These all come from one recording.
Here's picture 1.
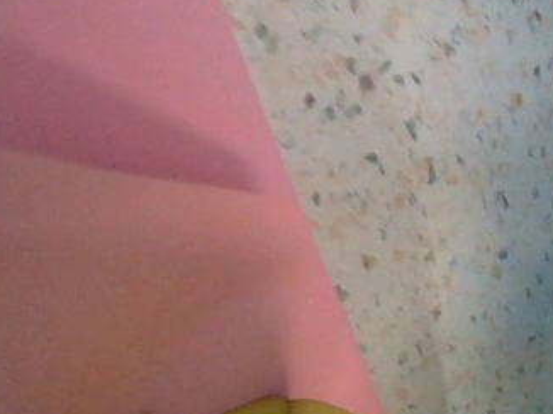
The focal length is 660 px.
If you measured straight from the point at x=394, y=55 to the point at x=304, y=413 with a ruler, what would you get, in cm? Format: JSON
{"result_cm": 5.7}

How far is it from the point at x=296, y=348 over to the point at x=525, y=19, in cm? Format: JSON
{"result_cm": 7.9}

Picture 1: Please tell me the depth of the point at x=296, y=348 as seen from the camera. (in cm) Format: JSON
{"result_cm": 9.4}

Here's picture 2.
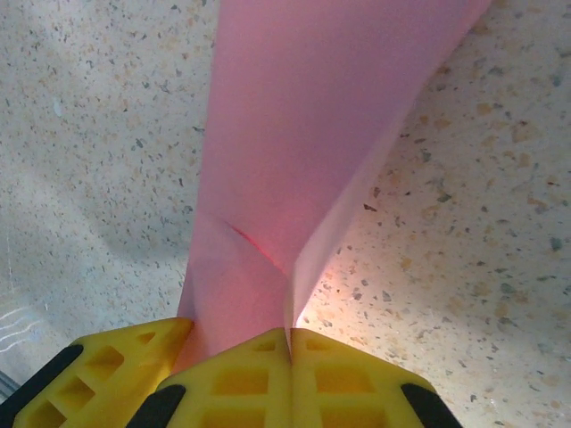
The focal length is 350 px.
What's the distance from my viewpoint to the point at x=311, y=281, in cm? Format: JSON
{"result_cm": 12.3}

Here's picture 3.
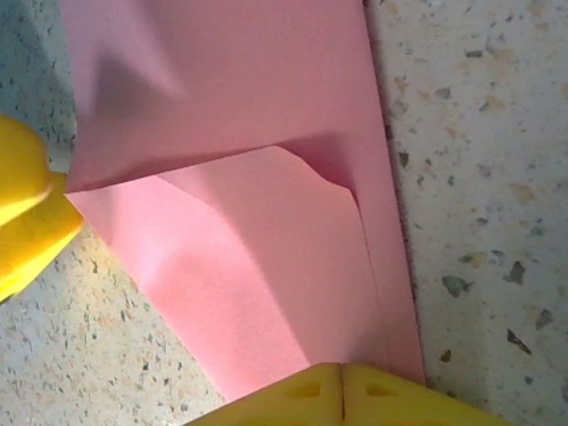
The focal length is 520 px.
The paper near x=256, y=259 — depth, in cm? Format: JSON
{"result_cm": 10.3}

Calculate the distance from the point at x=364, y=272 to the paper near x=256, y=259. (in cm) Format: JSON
{"result_cm": 2.4}

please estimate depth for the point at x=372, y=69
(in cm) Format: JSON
{"result_cm": 8.3}

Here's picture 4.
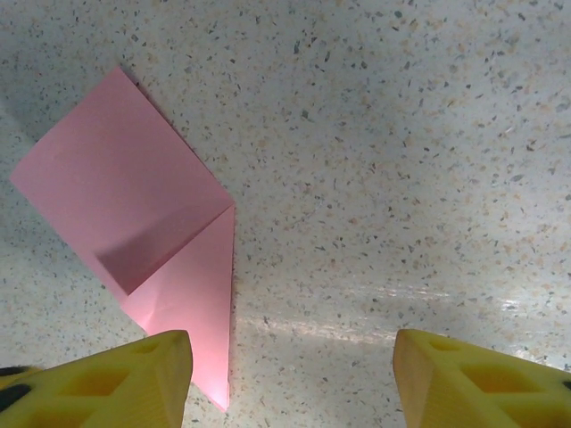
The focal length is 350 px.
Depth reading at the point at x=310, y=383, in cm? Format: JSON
{"result_cm": 19.9}

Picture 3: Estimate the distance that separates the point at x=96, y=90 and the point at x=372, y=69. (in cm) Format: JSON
{"result_cm": 8.4}

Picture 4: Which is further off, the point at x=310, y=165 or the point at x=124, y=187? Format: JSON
{"result": "point at x=124, y=187"}

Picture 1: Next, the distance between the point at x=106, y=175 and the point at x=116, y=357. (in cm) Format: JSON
{"result_cm": 2.1}

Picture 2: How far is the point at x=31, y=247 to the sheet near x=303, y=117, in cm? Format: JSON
{"result_cm": 27.4}

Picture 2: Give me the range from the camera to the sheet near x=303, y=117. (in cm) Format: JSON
{"result_cm": 10.6}

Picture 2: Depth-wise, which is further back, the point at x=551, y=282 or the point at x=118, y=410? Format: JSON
{"result": "point at x=118, y=410"}

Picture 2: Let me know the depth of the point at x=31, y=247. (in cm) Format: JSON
{"result_cm": 27.4}

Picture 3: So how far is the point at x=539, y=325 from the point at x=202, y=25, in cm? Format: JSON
{"result_cm": 8.3}

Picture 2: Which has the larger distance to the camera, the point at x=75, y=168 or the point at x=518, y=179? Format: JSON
{"result": "point at x=75, y=168"}

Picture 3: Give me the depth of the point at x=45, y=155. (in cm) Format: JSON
{"result_cm": 10.9}

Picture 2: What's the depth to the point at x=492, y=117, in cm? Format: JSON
{"result_cm": 8.0}

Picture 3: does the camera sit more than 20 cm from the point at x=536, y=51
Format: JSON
{"result": false}

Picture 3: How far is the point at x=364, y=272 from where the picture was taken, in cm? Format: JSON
{"result_cm": 8.8}

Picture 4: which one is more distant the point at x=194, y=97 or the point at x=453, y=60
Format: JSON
{"result": "point at x=194, y=97"}

